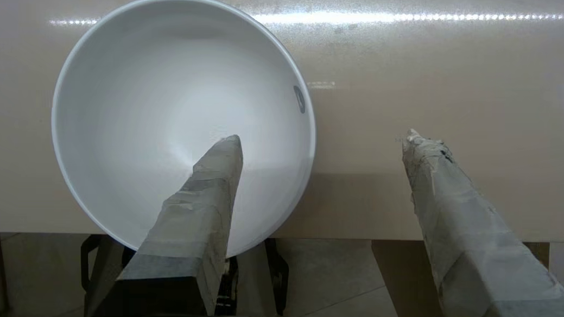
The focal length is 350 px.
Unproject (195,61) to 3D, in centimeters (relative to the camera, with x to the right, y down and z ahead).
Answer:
(-4.6, -5.1, 18.8)

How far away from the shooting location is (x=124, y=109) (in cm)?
18.4

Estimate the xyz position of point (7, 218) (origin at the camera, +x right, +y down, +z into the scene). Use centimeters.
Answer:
(-18.2, 4.0, 23.8)

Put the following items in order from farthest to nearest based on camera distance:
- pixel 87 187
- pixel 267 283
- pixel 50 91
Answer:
pixel 267 283 → pixel 50 91 → pixel 87 187

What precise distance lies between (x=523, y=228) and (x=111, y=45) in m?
0.252

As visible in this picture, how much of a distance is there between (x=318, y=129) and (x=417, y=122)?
58 mm

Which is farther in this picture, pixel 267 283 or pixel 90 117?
pixel 267 283

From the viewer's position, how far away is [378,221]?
0.215 m

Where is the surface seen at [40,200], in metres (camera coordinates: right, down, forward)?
(-0.157, 0.028, 0.233)

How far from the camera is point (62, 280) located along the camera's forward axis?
1387mm

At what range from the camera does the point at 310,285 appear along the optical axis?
43.40 inches

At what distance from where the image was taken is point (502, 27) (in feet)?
0.613

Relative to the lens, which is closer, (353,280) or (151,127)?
(151,127)

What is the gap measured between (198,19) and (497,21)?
159mm

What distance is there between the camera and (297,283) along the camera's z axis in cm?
110.3

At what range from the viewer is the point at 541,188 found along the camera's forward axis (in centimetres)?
20.2

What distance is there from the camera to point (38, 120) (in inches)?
8.66

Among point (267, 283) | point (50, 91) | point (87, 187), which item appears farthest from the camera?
point (267, 283)

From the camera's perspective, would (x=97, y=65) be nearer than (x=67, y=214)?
Yes

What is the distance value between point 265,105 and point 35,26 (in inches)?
5.75

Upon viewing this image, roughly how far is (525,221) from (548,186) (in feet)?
0.083

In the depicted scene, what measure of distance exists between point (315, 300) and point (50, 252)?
103.8cm

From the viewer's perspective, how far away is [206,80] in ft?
0.641
